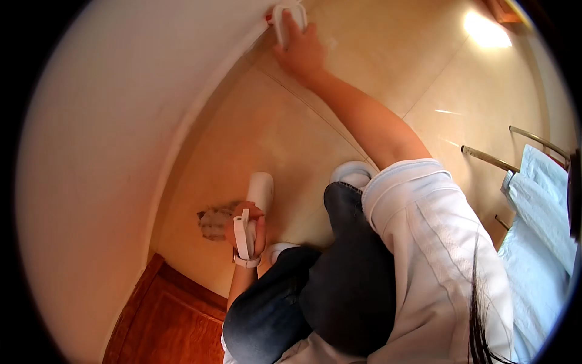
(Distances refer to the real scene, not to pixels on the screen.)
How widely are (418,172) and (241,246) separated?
24.7 centimetres

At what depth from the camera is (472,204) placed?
0.493 metres

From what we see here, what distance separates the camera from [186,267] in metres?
0.600

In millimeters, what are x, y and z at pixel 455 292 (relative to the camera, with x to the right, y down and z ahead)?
(102, 64, 76)

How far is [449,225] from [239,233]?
25.1 centimetres

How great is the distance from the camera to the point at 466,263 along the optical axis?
0.290ft

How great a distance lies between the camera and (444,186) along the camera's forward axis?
0.143 meters

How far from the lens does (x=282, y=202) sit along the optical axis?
0.501 metres

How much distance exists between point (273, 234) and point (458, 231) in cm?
47.9

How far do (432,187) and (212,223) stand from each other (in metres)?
0.486

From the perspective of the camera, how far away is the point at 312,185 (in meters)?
0.489

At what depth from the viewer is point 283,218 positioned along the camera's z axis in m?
0.517

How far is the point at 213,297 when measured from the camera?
641 mm

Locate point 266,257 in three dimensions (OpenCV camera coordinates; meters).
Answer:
(-0.103, 0.197, 0.544)

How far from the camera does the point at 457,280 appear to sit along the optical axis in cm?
8.1

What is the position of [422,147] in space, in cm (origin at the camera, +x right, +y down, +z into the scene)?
(15.3, -5.9, 19.1)
